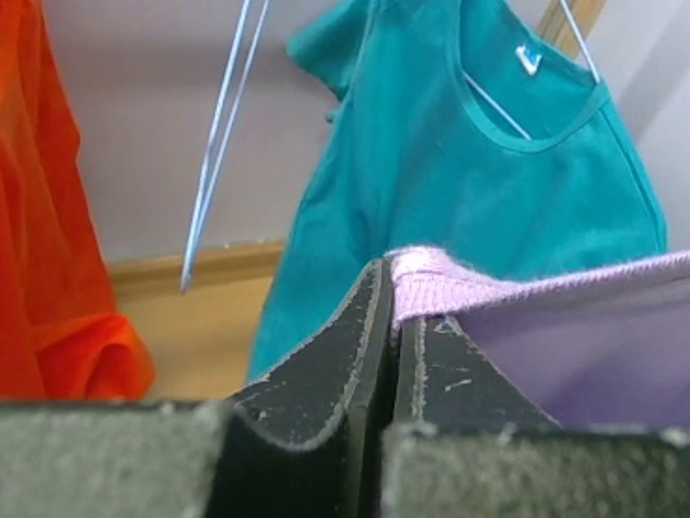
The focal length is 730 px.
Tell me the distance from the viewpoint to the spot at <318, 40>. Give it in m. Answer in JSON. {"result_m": 0.769}
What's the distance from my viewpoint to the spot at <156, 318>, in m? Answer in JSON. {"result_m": 0.818}
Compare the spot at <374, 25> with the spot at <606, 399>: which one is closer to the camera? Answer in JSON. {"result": "spot at <606, 399>"}
